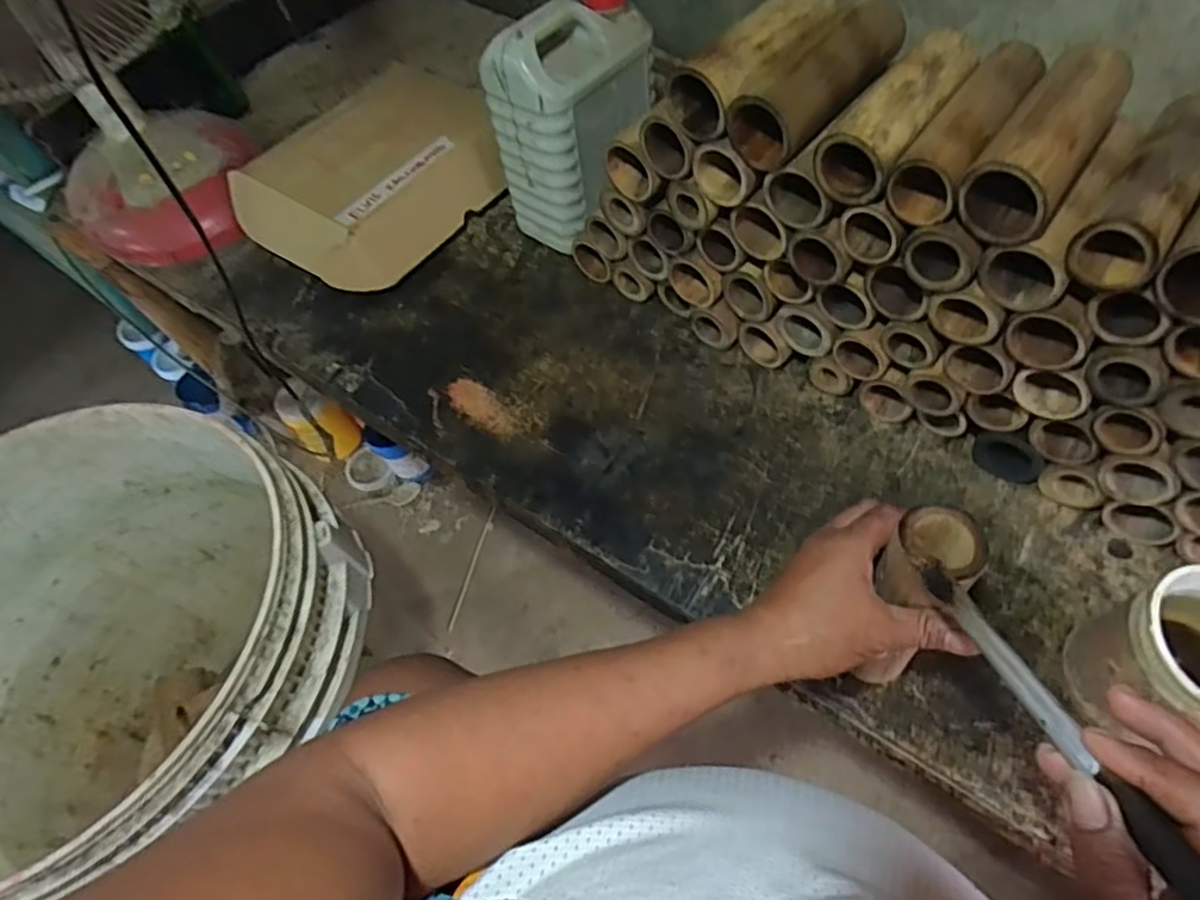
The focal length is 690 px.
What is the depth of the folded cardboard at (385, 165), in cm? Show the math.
Edges: (254, 242), (482, 94)
Real size ≈ 31.9 cm
Apparent size = √((482 - 254)² + (242 - 94)²) = 272 px
Distance from the camera = focal length × real size / apparent size = 690 × 31.9 / 272 = 80.9 cm
